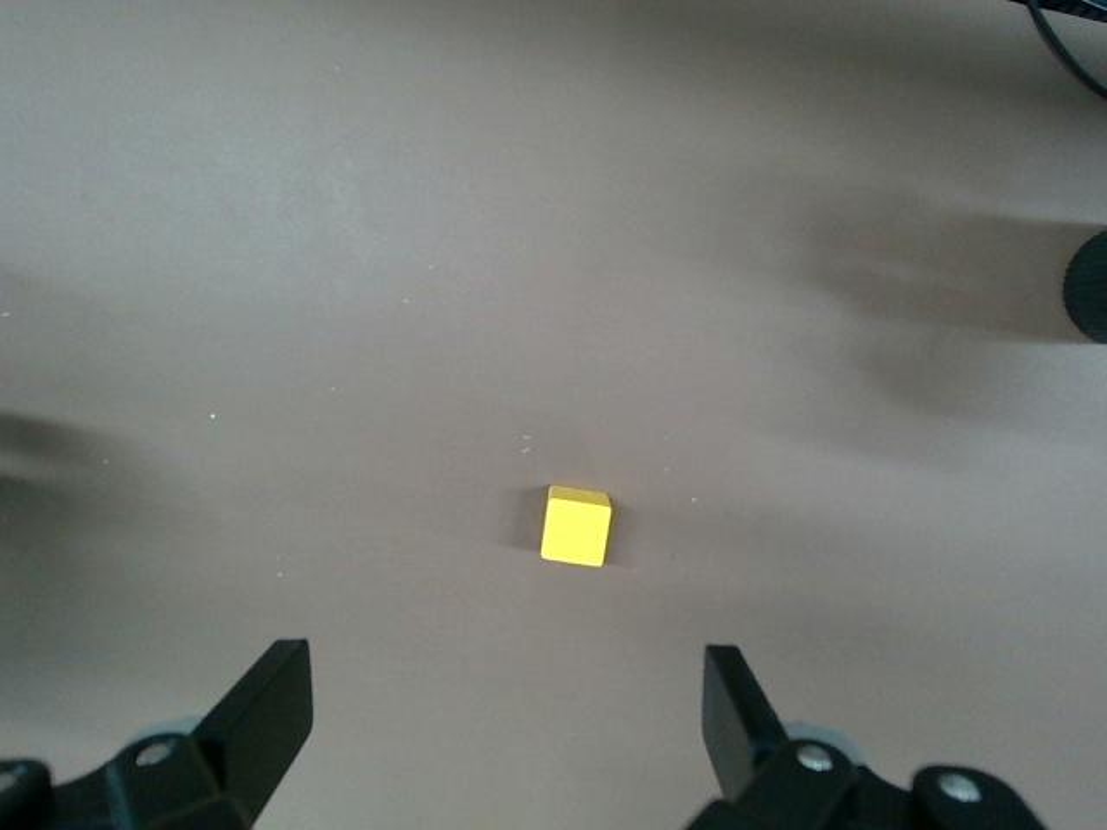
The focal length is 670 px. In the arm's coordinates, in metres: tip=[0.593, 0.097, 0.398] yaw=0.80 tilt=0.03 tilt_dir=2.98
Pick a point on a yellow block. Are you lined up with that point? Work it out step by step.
Yellow block: pixel (578, 514)
Spot straight below the gripper: (548, 445)
Offset right in the image ≈ 0.023 m
Offset up in the image ≈ -0.048 m
Image right, in the arm's axes = (cos(yaw), sin(yaw)) = (cos(0.80), sin(0.80)) = (0.697, 0.717)
Image up, in the arm's axes = (-sin(yaw), cos(yaw)) = (-0.717, 0.697)
Move = offset right × image right + offset up × image up = 0.023 × (0.697, 0.717) + (-0.048) × (-0.717, 0.697) = (0.050, -0.017) m
New position = tip + move = (0.593, 0.097) + (0.050, -0.017) = (0.643, 0.080) m
Distance to move = √(0.050² + (-0.017)²) = 0.053 m
Lined up (within 0.02 m)? 0.053 ≥ 0.02, so no
